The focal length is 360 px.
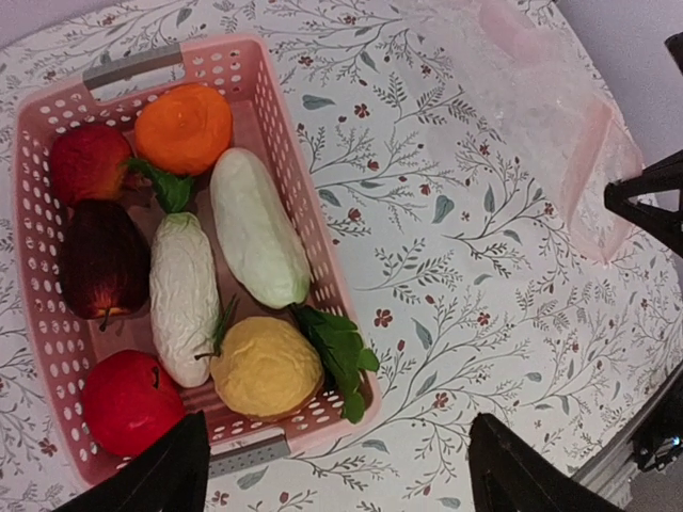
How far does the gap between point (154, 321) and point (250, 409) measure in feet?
0.293

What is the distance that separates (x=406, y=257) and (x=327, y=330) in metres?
0.120

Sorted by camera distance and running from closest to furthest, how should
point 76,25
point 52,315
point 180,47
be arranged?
point 52,315 → point 180,47 → point 76,25

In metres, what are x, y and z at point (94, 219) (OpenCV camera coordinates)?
(-0.170, -0.022, 0.214)

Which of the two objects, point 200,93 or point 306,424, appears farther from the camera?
point 200,93

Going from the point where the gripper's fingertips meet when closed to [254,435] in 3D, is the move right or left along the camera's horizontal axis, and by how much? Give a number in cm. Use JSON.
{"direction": "left", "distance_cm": 5.5}

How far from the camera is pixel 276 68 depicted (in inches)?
13.12

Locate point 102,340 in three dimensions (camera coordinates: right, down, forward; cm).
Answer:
(-19.3, 7.3, 25.0)

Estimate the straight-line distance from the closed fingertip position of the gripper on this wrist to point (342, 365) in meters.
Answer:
0.129

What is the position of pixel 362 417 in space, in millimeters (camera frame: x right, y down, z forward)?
(14, 97, 196)

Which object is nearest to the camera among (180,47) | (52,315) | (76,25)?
(52,315)

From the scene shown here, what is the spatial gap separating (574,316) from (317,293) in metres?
0.306

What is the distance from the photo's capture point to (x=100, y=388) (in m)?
0.185

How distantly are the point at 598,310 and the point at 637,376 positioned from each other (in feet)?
0.466

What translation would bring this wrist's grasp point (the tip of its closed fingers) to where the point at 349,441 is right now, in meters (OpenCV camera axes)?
(0.009, 0.109, 0.187)

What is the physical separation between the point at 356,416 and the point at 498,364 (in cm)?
19.7

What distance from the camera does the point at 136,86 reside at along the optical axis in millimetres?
297

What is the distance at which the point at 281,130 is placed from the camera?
0.246 m

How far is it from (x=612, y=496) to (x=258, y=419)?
1.657 feet

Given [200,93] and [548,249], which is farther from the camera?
[548,249]

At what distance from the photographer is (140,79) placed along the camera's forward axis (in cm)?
29.9

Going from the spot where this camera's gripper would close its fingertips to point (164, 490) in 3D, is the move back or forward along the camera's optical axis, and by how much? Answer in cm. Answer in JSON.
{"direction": "back", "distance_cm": 2.9}

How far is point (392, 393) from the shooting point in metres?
0.297

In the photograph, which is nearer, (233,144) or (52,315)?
(52,315)

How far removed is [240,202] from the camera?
24.6cm

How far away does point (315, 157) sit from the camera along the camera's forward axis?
1.059ft

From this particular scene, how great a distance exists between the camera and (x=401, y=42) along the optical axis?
0.376m
